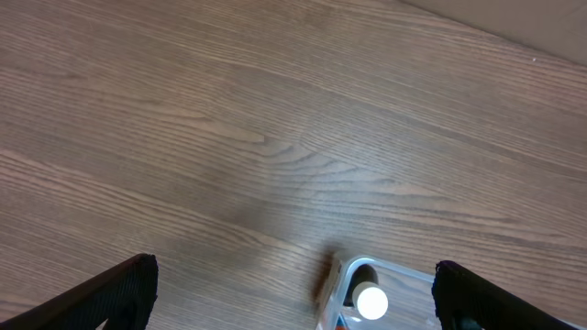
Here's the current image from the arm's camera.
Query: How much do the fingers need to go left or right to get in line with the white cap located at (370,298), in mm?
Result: 71mm right
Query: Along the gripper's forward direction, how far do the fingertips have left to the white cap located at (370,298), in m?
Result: Around 0.125m
